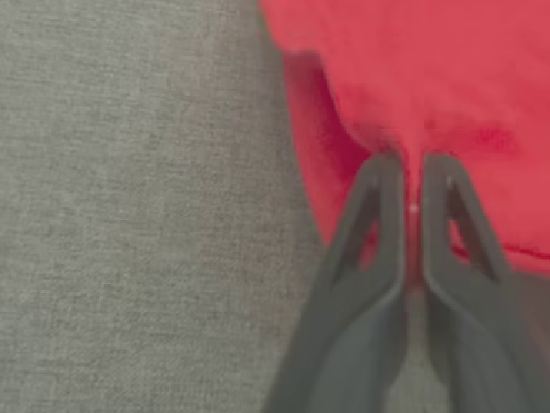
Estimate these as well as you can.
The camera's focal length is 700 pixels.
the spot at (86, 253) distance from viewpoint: 18.6 cm
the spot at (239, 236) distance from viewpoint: 19.0 cm
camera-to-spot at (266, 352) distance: 18.0 cm
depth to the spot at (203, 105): 20.3 cm
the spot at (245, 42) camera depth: 21.3 cm
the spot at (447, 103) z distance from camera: 18.9 cm
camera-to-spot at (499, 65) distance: 20.3 cm
